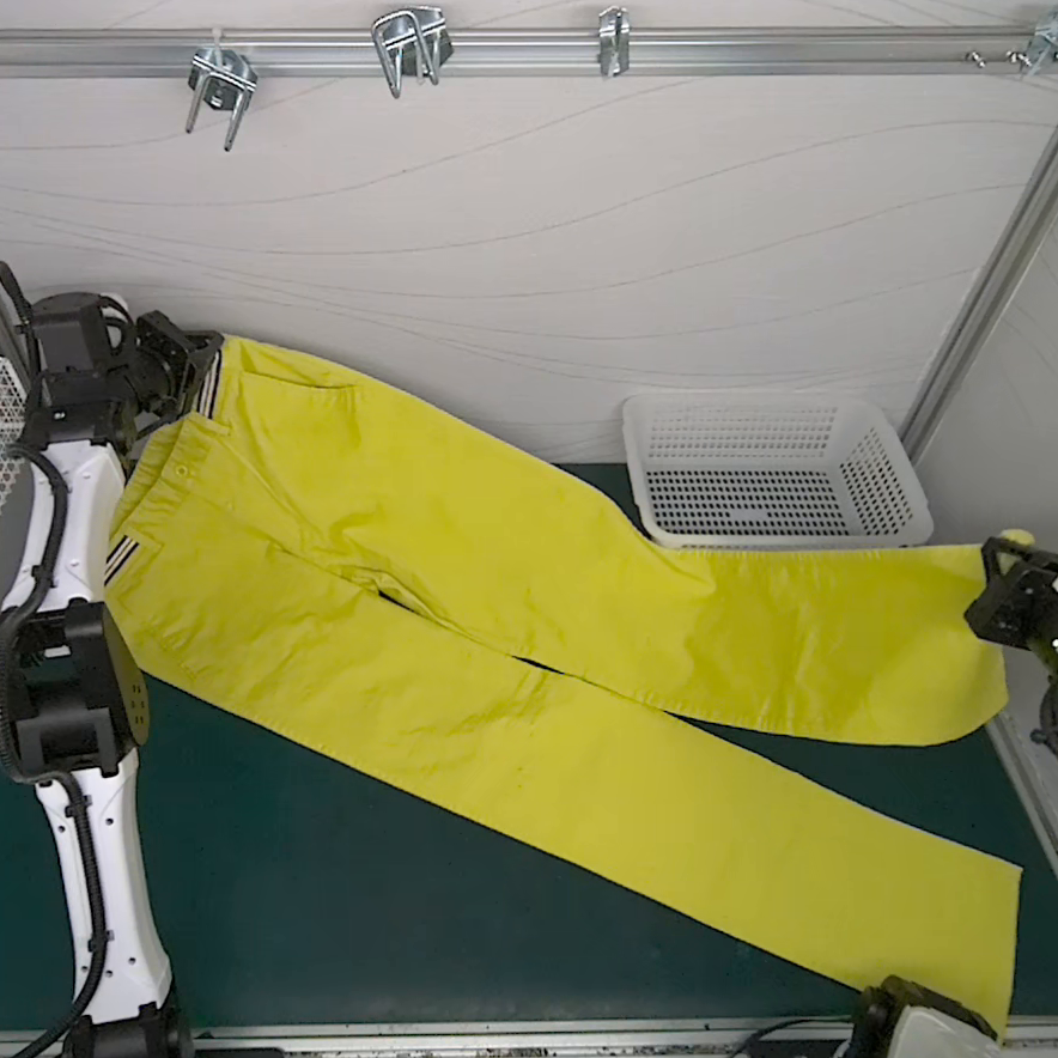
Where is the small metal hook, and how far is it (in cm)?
(615, 40), 80.3 cm
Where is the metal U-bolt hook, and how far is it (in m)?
(224, 78), 0.802 m
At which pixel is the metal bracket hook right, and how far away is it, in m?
(1052, 44), 0.777 m
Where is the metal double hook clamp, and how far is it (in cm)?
(412, 41), 78.2 cm
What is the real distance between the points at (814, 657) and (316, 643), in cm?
55.0
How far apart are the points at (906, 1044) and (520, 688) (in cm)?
48.9
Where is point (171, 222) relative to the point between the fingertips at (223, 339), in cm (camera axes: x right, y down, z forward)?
-6.6, -13.9, 2.9
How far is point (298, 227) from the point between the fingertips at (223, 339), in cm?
15.8
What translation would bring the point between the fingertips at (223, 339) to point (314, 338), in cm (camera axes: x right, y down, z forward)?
7.6, -3.9, 15.4
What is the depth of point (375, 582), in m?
1.08
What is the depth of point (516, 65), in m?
0.81
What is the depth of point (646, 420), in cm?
118.3
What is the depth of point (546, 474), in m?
1.06
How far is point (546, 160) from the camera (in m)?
0.91
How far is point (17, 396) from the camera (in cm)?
79.5
